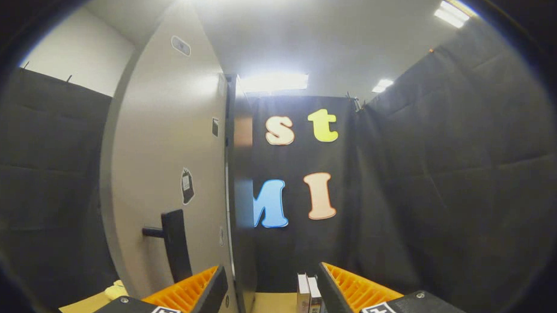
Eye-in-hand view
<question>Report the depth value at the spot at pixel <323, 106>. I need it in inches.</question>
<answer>Approximately 49.7 in.</answer>
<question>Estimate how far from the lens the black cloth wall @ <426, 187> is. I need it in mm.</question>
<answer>Approximately 577 mm.</answer>
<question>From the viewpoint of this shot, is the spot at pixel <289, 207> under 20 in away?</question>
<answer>No.</answer>
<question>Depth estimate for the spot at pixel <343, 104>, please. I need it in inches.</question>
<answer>Approximately 49.2 in.</answer>
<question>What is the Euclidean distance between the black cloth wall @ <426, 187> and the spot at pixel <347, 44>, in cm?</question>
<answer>Approximately 208.3 cm.</answer>
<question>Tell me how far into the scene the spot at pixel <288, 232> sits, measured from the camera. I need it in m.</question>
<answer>Approximately 0.987 m.</answer>
